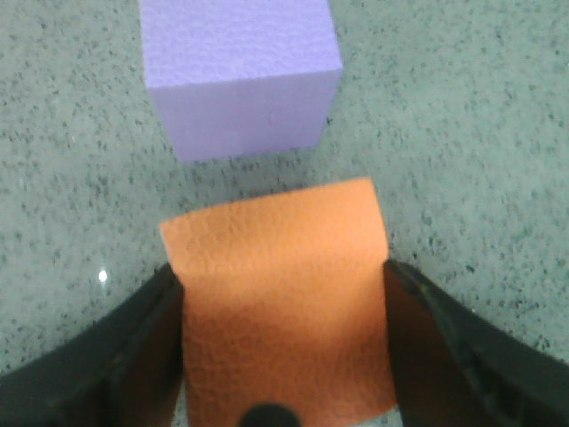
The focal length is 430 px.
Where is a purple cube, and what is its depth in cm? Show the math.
Position in the image: (240, 80)
Edges: (145, 80), (339, 80)
Size in the image = 339 - 145 = 194 px
Actual size ≈ 6.0 cm
Distance from the camera = focal length * actual size / size in the image = 430 * 6.0 / 194 = 13.3 cm
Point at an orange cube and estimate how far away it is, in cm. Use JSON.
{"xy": [285, 303], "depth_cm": 10.8}
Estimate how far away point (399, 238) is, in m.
0.180
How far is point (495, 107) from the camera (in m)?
0.203
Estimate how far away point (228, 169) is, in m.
0.185
